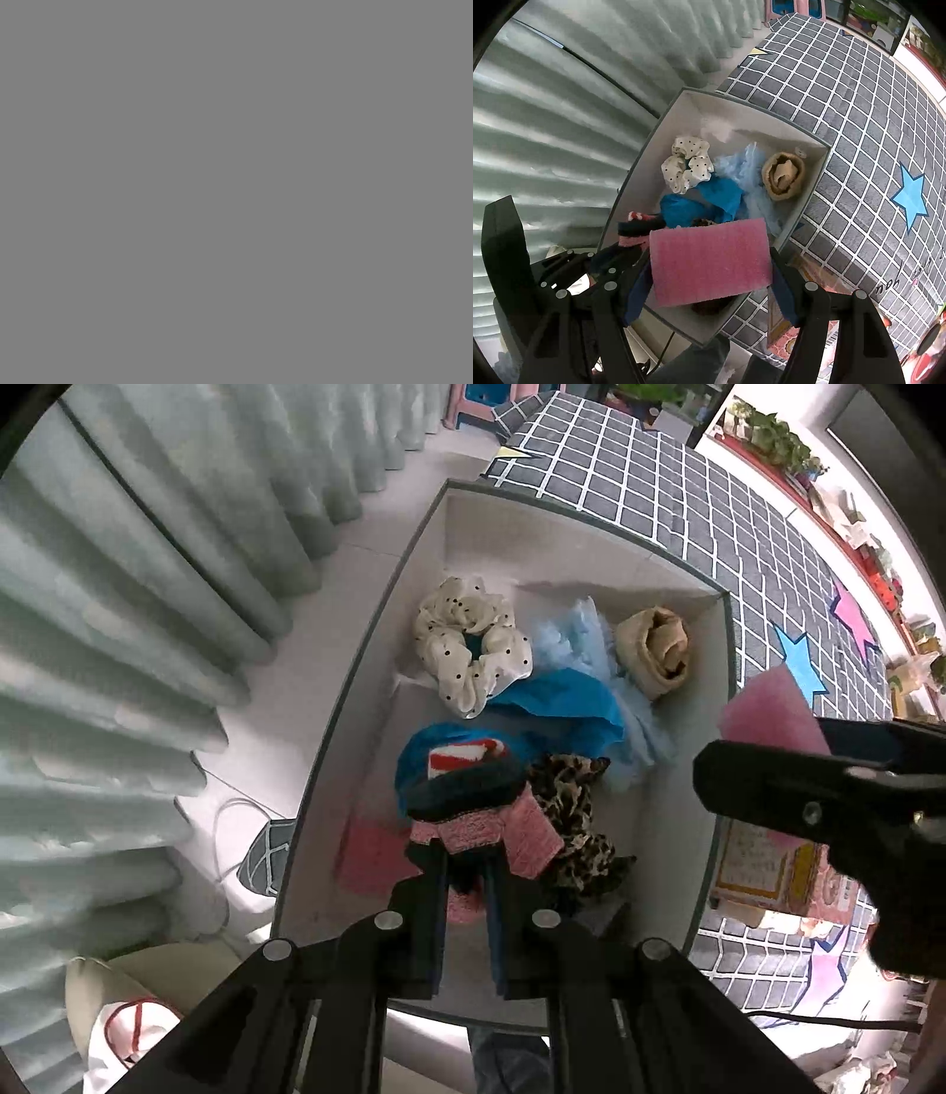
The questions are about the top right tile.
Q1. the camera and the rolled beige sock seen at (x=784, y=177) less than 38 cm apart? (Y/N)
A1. Y

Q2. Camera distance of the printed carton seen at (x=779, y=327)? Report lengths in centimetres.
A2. 12.3

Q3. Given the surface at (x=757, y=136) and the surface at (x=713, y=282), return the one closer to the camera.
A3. surface at (x=713, y=282)

